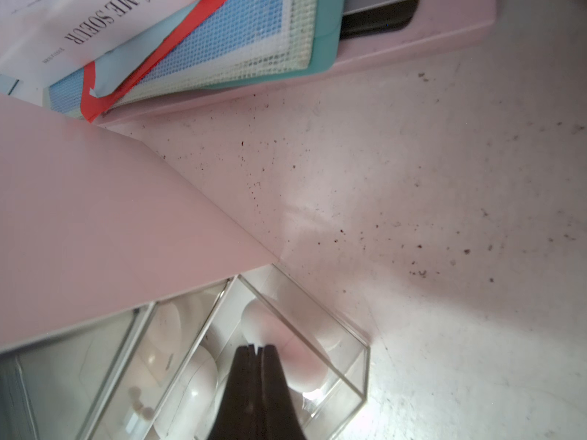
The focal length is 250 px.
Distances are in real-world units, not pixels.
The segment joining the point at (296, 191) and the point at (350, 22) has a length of 8.6 cm.
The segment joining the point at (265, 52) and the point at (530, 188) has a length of 13.7 cm.
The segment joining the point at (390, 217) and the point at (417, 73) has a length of 7.1 cm.
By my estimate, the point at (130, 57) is 17.2 cm from the camera.
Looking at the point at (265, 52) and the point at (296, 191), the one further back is the point at (296, 191).
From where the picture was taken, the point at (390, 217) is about 14.3 cm away.
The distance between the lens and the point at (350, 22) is 12.7 cm.
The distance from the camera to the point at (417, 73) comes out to 13.9 cm.
